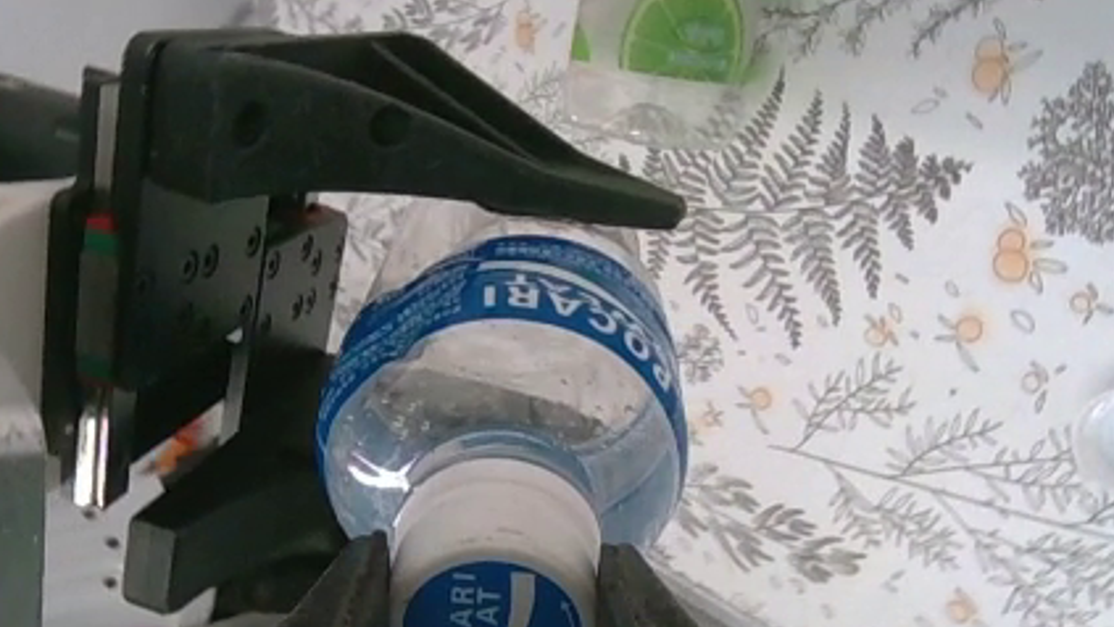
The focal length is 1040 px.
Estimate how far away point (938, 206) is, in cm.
34.1
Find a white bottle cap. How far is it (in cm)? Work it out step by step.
Position in the image: (493, 536)
Edge pixels: (393, 584), (593, 584)
Size in the image = 593 - 393 = 200 px
True size ≈ 2.5 cm
Depth = focal length · true size / size in the image = 1040 · 2.5 / 200 = 13.0 cm
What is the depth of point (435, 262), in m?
0.195
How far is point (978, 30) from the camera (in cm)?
32.3
